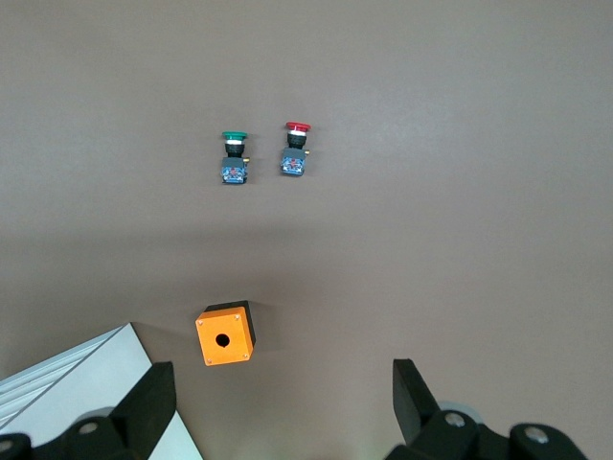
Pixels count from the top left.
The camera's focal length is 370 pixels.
Measured from the camera, the spot at <517, 348> is 62.9 cm away.
The spot at <300, 367> and the spot at <46, 428> differ in depth, and the closer of them is the spot at <46, 428>.
The z-distance from the camera to the spot at <56, 338> is 65.3 cm.
The spot at <525, 315> has a depth from the camera of 61.9 cm.
The distance from the camera to the spot at <55, 318> is 64.7 cm.
From the viewpoint of this photo, the spot at <37, 121> is 59.2 cm away.
